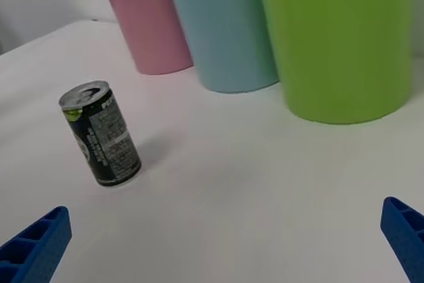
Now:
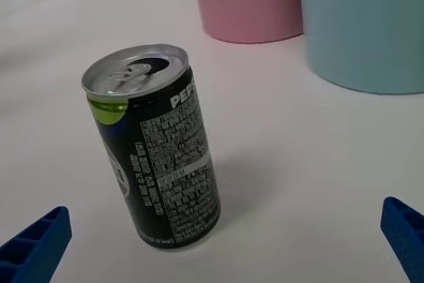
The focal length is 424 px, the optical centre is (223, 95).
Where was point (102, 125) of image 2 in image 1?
[70, 122]
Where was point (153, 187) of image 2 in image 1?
[100, 150]
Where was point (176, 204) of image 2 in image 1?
[113, 159]
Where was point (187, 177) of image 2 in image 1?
[117, 144]
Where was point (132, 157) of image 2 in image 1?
[87, 136]
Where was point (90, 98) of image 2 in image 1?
[64, 109]
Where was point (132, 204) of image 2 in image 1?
[91, 164]
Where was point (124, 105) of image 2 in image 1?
[81, 110]
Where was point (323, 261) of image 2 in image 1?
[190, 175]
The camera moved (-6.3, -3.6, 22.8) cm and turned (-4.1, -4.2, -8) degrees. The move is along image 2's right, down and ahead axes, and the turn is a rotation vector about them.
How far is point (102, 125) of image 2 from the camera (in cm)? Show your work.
In image 1: (70, 122)
Lens distortion: small
Corrected for the turn = (70, 122) rotated by (4.1, 4.2, 8) degrees = (104, 73)
Disparity in y = 73 − 125 = -52 px
Pixels from centre = 73 − 95 = -22 px
Depth = (focal length × move down − pixels from centre × move ahead) ÷ disparity = (424 × (-3.6) − (-22) × 22.8) ÷ (-52) = (-1526.4 − (-501.6)) ÷ (-52) = -1024.8 ÷ (-52) = 19.7 cm
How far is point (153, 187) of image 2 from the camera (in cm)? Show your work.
In image 1: (100, 150)
Lens distortion: small
Corrected for the turn = (100, 150) rotated by (4.1, 4.2, 8) degrees = (129, 104)
Disparity in y = 104 − 187 = -83 px
Pixels from centre = 104 − 95 = 9 px
Depth = (focal length × move down − pixels from centre × move ahead) ÷ disparity = (424 × (-3.6) − 9 × 22.8) ÷ (-83) = (-1526.4 − 205.2) ÷ (-83) = -1731.6 ÷ (-83) = 20.9 cm
